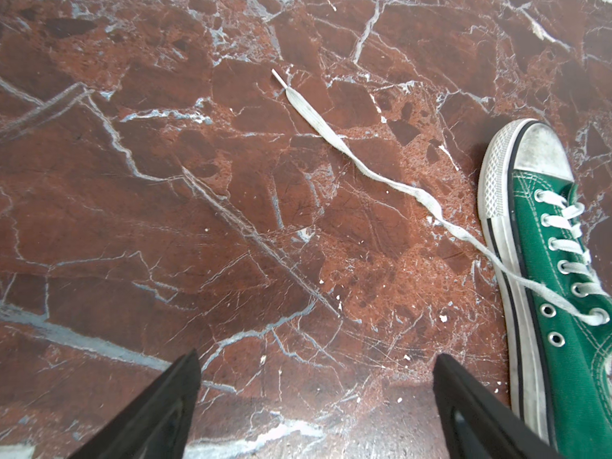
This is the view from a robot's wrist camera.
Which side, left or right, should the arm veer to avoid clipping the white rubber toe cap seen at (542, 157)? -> left
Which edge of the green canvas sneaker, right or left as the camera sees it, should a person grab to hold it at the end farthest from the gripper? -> right
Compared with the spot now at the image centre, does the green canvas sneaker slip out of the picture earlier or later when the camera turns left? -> earlier
